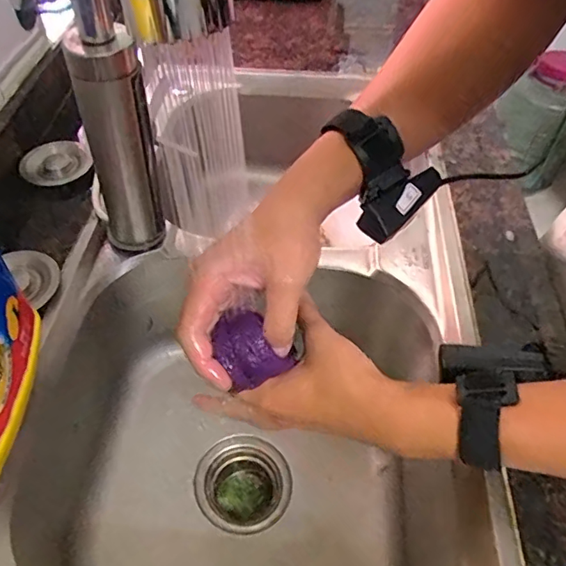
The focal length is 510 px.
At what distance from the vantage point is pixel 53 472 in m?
0.51

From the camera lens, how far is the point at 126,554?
1.651 feet

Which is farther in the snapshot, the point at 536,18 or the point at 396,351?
the point at 396,351

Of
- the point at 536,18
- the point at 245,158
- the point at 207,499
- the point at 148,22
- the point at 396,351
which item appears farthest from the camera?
the point at 245,158

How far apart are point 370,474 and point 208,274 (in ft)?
1.11

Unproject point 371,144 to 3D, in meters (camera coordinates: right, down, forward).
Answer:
(0.065, -0.103, 0.391)

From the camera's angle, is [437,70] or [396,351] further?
[396,351]

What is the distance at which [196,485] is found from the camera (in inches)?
22.46

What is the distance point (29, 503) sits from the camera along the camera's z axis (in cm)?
48.5

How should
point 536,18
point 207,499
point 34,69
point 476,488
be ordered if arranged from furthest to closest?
point 34,69 → point 207,499 → point 476,488 → point 536,18

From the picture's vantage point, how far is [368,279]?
1.795 feet

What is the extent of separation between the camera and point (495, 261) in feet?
1.78

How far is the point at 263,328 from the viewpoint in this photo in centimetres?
35.8

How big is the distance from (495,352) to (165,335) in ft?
1.33

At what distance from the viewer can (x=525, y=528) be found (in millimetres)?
372

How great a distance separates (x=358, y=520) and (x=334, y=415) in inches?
8.99

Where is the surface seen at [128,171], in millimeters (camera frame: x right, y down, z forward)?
(-149, -107, 481)

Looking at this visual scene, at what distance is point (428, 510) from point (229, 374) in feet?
1.00

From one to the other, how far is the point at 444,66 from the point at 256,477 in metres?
0.49

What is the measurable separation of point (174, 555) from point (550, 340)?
0.42 m

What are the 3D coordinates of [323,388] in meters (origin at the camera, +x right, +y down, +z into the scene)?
(0.029, 0.079, 0.382)

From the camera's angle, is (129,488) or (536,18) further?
(129,488)

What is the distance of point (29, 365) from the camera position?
369mm
